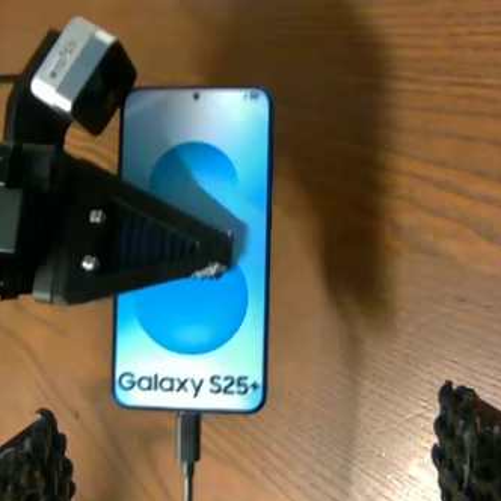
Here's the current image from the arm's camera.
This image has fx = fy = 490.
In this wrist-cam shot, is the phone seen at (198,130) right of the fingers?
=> no
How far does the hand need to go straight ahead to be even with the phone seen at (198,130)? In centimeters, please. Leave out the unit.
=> 16.7
